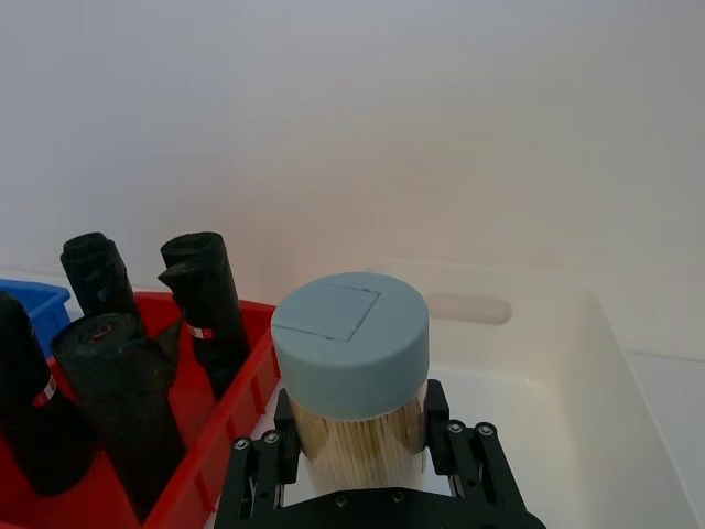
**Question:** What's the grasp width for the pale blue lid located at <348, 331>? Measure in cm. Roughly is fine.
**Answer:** Approximately 4 cm.

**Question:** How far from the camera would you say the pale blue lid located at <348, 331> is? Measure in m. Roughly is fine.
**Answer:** Approximately 0.12 m.

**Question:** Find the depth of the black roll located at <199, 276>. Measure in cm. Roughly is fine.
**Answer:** Approximately 32 cm.

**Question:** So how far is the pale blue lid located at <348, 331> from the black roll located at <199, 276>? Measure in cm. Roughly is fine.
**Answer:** Approximately 23 cm.

